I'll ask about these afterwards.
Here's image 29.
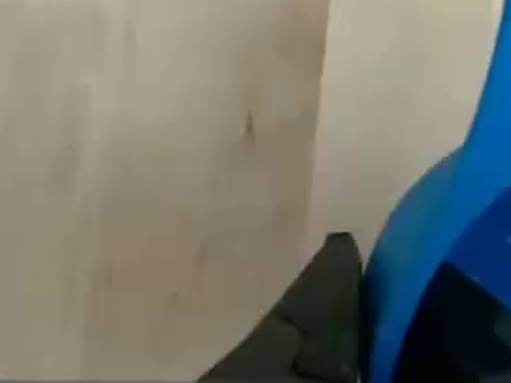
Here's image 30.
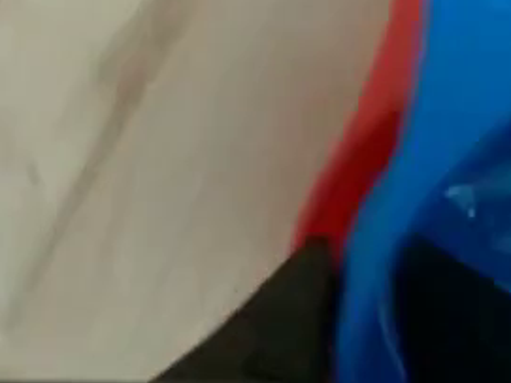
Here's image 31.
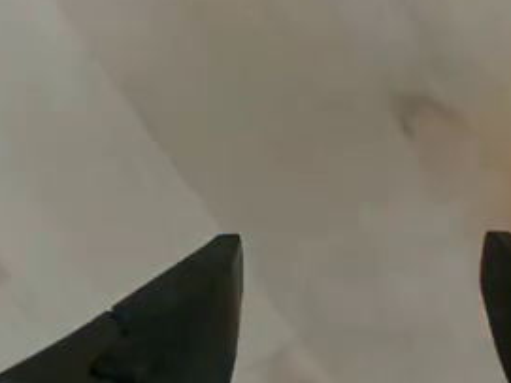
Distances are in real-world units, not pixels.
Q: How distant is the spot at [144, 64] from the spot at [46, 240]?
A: roughly 4.7 centimetres
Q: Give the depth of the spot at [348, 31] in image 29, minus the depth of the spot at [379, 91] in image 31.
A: 2.5 centimetres
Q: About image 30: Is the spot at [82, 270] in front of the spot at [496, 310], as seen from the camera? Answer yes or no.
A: no
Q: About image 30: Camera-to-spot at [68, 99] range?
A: roughly 16.7 centimetres
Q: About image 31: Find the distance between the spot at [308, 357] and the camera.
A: roughly 15.6 centimetres
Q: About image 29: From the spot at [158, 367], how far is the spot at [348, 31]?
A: roughly 9.6 centimetres
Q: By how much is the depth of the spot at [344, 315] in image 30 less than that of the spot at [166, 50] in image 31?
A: 4.7 centimetres
